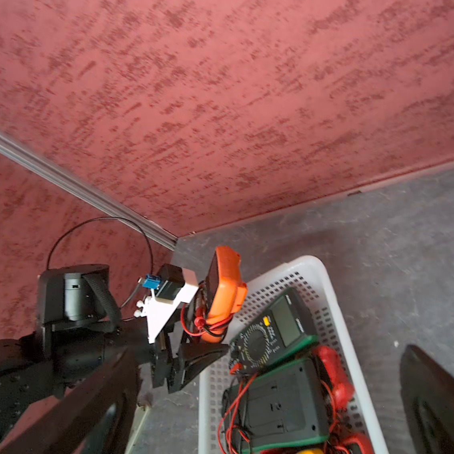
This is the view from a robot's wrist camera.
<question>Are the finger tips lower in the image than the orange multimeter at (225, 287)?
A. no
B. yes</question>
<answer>B</answer>
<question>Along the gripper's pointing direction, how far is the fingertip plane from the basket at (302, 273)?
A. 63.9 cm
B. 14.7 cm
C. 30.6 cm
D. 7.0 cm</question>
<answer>C</answer>
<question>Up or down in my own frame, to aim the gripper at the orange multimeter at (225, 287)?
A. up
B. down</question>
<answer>B</answer>
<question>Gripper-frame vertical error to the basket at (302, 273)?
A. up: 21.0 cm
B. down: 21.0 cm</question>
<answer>B</answer>
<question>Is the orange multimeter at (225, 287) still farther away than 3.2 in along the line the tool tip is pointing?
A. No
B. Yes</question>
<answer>B</answer>
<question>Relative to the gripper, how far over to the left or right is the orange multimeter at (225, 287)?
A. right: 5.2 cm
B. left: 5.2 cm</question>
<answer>B</answer>
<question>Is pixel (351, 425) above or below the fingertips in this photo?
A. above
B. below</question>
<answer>B</answer>
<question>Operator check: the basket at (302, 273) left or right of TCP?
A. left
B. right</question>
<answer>B</answer>
